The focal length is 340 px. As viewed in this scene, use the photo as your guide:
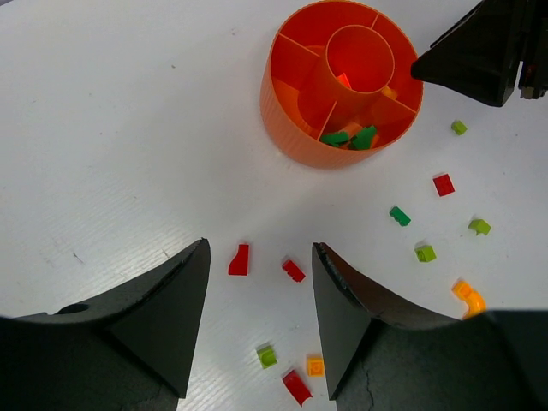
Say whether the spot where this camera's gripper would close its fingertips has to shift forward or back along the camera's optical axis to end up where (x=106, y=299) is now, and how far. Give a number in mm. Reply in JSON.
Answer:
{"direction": "back", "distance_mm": 67}

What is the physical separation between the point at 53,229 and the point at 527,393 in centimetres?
38.5

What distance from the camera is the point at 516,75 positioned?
22.1 centimetres

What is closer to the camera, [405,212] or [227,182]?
[227,182]

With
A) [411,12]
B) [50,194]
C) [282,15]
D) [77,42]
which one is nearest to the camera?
[50,194]

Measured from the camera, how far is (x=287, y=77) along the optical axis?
13.76 inches

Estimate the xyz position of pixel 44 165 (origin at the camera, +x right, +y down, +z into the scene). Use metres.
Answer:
(-0.231, -0.042, 0.336)

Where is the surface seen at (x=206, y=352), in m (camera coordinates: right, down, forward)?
(-0.067, 0.147, 0.340)

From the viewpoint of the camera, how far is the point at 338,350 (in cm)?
8.8

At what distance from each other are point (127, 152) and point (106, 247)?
0.330 ft

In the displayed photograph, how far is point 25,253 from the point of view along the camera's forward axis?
1.057 ft

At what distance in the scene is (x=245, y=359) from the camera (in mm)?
346

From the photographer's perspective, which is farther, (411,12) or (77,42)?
(411,12)

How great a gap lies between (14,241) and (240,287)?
0.225 meters

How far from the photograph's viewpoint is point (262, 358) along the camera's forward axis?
0.341 m

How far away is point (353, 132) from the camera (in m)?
0.369

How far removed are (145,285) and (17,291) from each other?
0.313m

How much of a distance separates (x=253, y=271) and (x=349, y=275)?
0.265 metres

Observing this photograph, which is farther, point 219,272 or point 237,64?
point 237,64

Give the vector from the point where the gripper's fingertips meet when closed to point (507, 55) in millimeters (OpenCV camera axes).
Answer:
(153, -113, 59)

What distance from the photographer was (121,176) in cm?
34.7

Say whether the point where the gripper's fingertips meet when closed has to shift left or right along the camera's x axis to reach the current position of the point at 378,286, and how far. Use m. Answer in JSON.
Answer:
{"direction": "right", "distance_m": 0.036}

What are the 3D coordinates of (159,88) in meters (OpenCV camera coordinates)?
(-0.124, -0.131, 0.366)

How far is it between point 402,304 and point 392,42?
32.6 centimetres

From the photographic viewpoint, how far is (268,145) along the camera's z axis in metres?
0.379

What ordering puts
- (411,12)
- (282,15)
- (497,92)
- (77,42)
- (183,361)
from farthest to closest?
(411,12) → (282,15) → (77,42) → (497,92) → (183,361)

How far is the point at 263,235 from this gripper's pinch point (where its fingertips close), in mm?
216
